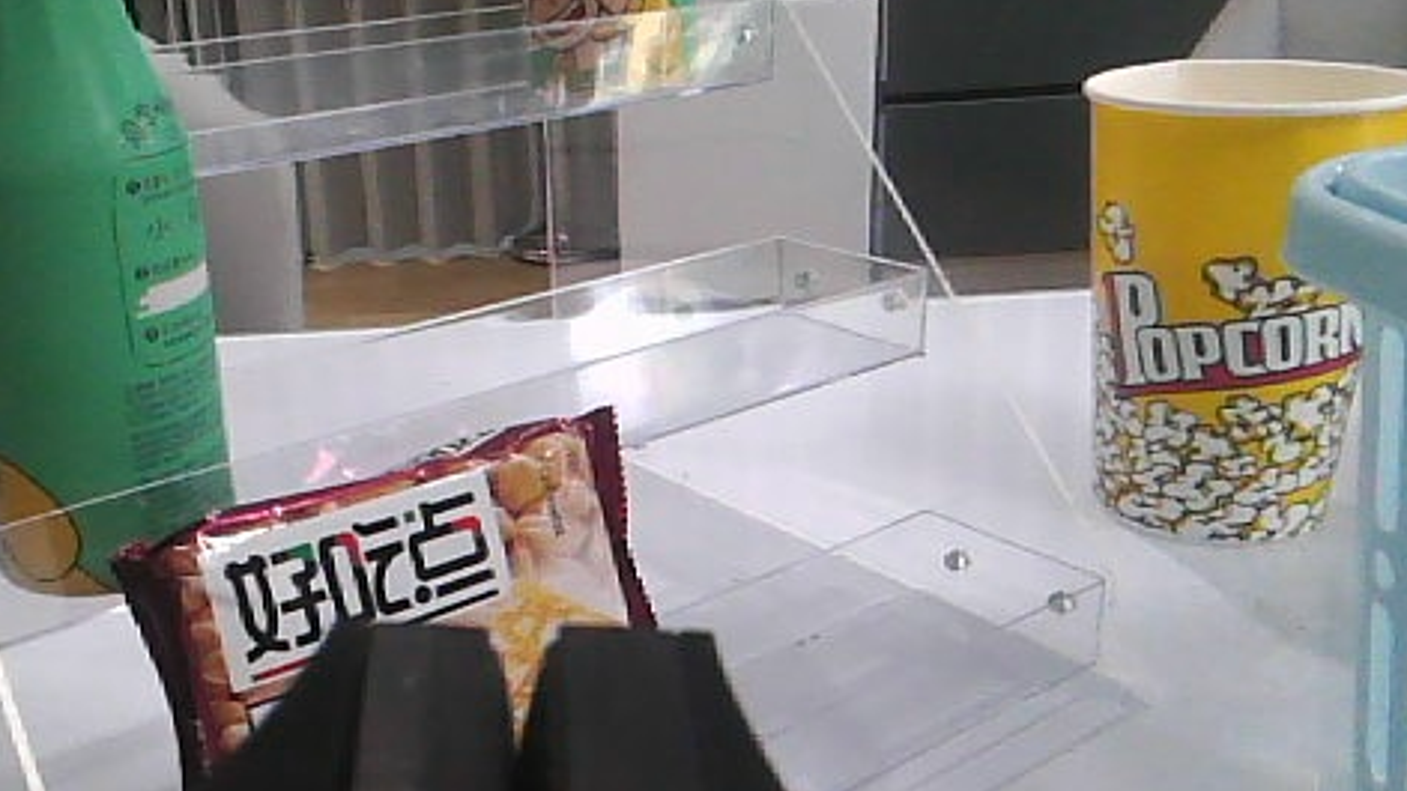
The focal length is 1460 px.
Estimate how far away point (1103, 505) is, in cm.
62.8
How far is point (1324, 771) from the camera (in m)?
0.445
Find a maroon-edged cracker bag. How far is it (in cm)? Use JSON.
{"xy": [401, 568], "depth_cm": 36.8}
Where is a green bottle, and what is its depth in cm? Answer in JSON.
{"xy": [58, 192], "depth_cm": 34.4}
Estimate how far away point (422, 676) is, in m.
0.105
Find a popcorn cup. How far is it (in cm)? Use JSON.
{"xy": [1241, 299], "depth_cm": 54.4}
